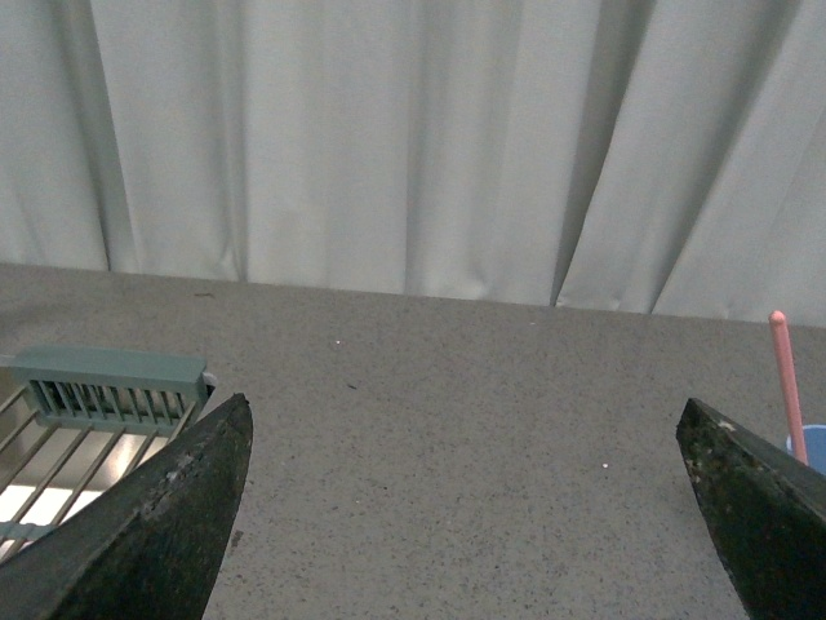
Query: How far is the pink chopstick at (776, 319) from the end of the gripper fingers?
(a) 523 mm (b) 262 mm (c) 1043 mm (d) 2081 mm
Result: (b)
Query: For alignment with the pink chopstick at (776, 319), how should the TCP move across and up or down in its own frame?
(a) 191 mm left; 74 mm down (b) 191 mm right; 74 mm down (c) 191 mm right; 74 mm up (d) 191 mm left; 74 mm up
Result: (b)
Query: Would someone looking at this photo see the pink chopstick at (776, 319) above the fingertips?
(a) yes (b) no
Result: (a)
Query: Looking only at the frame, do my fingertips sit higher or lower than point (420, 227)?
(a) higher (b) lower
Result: (b)
